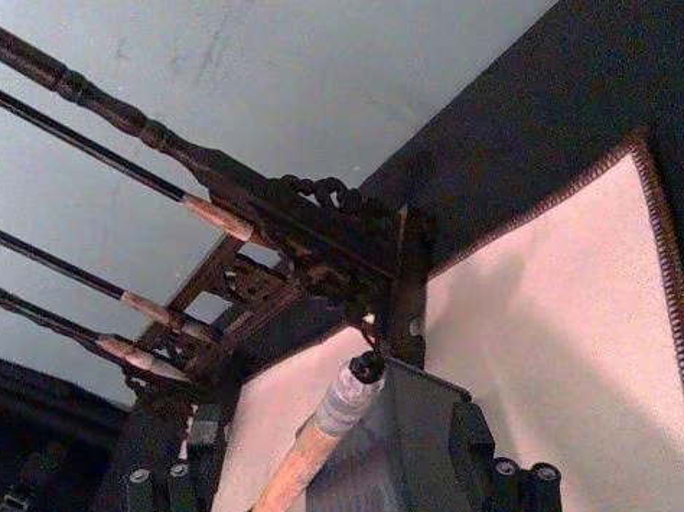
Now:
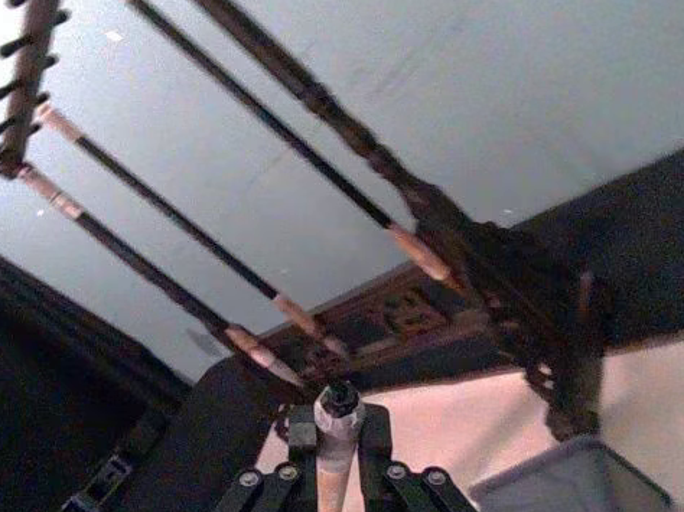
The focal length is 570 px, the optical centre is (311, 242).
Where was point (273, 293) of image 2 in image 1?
[119, 292]
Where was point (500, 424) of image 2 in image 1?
hidden
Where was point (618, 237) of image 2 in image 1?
[438, 168]
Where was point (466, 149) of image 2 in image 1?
[298, 115]
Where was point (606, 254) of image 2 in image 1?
[430, 186]
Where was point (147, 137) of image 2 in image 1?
[1, 168]
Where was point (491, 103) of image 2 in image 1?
[304, 65]
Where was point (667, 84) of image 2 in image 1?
[448, 15]
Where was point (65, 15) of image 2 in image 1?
out of view
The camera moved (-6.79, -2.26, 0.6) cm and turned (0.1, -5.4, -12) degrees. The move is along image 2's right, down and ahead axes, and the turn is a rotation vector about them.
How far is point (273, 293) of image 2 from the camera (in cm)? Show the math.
In image 1: (119, 292)
Lens distortion: small
Corrected for the turn = (119, 292) rotated by (-0.1, 5.4, 12) degrees = (171, 257)
Parallax in x = 171 − 273 = -102 px
Pixels from centre = 171 − 311 = -140 px
Depth = (focal length × move right − pixels from centre × move ahead) ÷ parallax = (570 × (-6.79) − (-140) × 0.6) ÷ (-102) = (-3870.3 − (-84)) ÷ (-102) = -3786.3 ÷ (-102) = 37.1 cm
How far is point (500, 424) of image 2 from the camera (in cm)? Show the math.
In image 1: hidden, so can't triangulate
Depth by eye ≈ 32.9 cm
